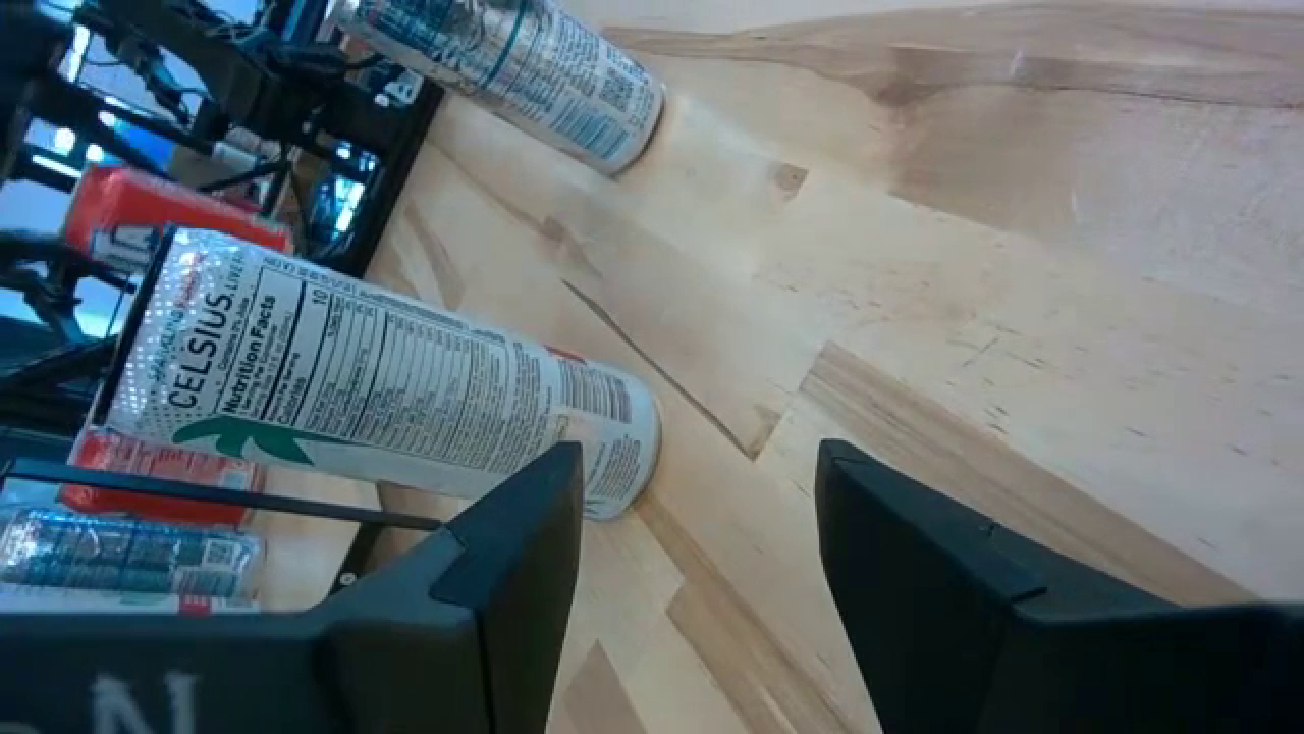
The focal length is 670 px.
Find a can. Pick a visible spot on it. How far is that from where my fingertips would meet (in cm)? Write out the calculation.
Where the fingertips would meet: pixel (712, 483), depth ≈ 10.9 cm
Can: pixel (292, 368), depth ≈ 16.5 cm
Ahead = object depth - fingertip depth = 16.5 - 10.9 = 5.6 cm
Right of the fingertips ≈ -10.0 cm
Down from the fingertips ≈ -1.9 cm
Total distance = √(ahead² + right² + down²) = √(5.6² + (-10.0)² + (-1.9)²) = 11.6 cm
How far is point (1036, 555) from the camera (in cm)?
6.6
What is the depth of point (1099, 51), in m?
0.158
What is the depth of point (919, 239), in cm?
18.3
